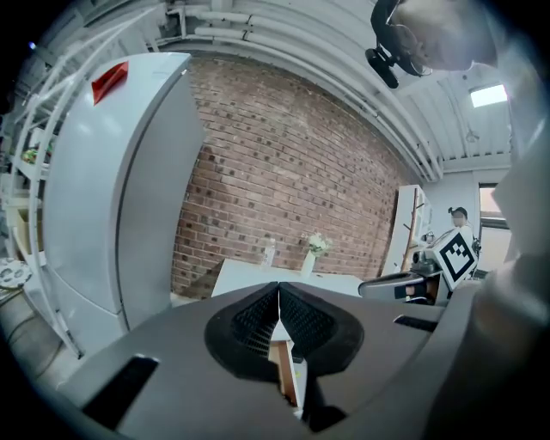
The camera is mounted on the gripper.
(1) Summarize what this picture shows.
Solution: A fisheye view over a gripper with dark jaws shows a room with a brick wall, a large white fridge-like cabinet on the left, a white surface with flowers, and people on the right.
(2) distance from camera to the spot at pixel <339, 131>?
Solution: Looks like 100.7 centimeters.
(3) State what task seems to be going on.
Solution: Unclear; possibly someone moving a hand-held gripper around
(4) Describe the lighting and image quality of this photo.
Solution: The room is brightly lit, but the image is a bit soft, with strong fisheye distortion and dark corners.
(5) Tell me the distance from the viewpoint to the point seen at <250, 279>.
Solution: The camera is 65.6 centimeters from the point seen at <250, 279>.
